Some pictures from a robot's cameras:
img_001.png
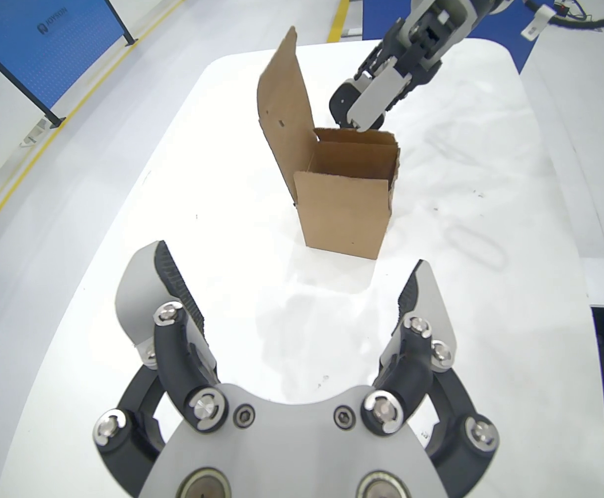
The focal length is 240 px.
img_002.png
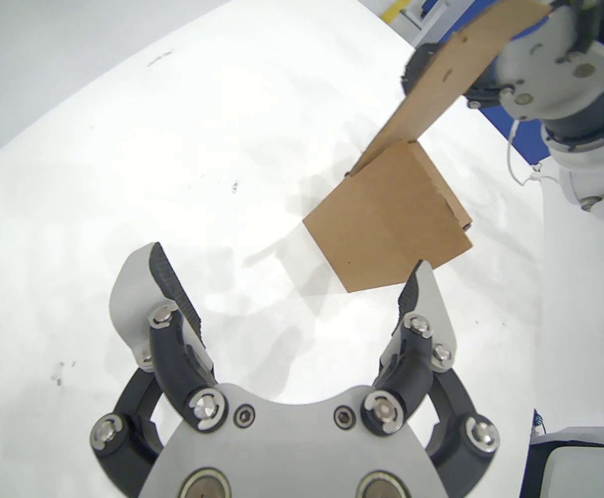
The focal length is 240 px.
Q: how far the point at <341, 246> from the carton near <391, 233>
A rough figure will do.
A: 5 centimetres or so.
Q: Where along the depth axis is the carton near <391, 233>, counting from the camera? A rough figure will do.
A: Roughly 16 centimetres.
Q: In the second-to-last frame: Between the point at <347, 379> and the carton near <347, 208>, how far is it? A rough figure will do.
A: I'd say 15 centimetres.
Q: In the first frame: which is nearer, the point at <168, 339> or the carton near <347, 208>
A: The nearer one is the point at <168, 339>.
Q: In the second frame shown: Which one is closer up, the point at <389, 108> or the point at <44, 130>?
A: The point at <44, 130>, it seems.
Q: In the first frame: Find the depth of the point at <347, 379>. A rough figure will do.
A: Approximately 21 centimetres.
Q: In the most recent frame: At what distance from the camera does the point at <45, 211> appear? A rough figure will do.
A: It's about 14 centimetres away.
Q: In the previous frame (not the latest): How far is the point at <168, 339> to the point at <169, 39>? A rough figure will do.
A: My estimate is 346 centimetres.
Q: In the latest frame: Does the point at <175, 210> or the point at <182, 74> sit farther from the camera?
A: The point at <182, 74>, by depth.
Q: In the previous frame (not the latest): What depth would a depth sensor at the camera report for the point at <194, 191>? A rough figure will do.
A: The camera is 35 centimetres from the point at <194, 191>.
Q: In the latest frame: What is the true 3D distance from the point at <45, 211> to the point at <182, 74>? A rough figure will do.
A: About 17 centimetres apart.
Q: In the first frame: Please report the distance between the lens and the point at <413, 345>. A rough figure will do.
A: That's 8 centimetres.
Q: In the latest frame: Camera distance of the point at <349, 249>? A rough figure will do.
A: 19 centimetres, roughly.
